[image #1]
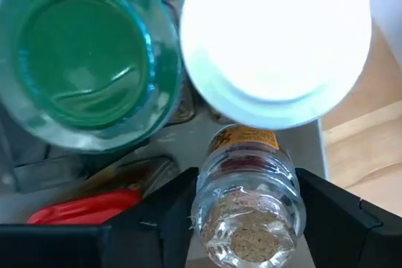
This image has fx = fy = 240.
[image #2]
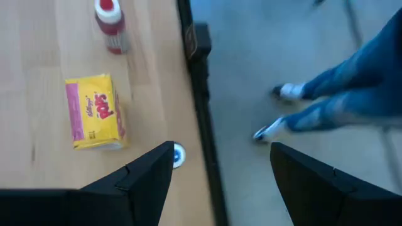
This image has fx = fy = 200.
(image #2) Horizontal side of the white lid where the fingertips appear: right
